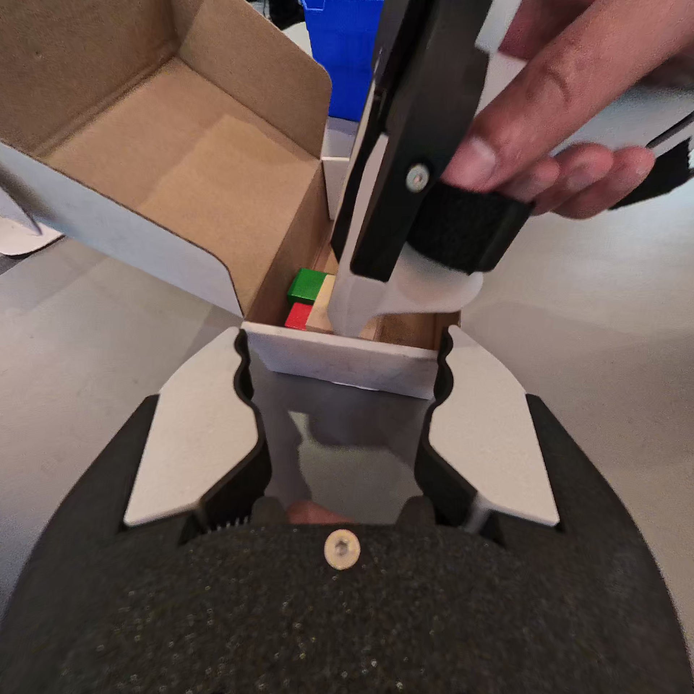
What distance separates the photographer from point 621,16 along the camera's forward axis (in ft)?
0.22

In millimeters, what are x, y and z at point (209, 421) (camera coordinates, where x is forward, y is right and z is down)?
(77, -37, 20)

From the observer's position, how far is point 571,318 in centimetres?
19.9

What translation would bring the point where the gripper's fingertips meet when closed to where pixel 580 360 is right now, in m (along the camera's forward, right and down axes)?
(0.040, 0.148, 0.018)

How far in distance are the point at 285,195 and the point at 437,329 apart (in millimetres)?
130

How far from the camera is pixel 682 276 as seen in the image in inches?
8.32

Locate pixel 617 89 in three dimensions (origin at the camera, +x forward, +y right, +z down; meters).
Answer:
(0.072, 0.067, -0.064)

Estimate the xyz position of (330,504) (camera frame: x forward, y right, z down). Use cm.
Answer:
(15.1, -0.8, 8.1)

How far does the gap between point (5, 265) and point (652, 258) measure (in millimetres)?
540

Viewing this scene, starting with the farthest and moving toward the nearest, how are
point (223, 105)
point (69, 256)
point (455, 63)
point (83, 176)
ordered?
point (69, 256) → point (223, 105) → point (83, 176) → point (455, 63)

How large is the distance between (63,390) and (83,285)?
0.10 meters

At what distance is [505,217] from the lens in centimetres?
8.8

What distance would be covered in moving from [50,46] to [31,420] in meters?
0.20

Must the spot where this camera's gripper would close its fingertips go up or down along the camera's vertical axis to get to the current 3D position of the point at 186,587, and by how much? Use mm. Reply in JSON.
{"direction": "down", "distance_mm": 47}

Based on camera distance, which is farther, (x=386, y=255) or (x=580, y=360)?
(x=580, y=360)

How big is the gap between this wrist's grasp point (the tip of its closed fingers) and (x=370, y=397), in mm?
57

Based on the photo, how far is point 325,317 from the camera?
6.43 inches

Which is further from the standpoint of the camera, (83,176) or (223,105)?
(223,105)

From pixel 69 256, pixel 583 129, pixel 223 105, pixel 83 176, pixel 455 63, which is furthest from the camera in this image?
pixel 69 256

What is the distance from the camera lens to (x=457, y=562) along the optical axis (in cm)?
4.7

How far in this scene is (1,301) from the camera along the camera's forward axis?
238mm

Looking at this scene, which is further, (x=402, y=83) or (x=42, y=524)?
(x=42, y=524)

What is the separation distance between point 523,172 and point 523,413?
7.7 centimetres

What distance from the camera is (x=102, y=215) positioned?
0.356ft

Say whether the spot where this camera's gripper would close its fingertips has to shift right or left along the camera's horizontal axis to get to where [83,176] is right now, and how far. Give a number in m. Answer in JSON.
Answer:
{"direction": "left", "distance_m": 0.119}

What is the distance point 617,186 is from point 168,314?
0.26 meters

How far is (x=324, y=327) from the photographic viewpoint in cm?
16.0
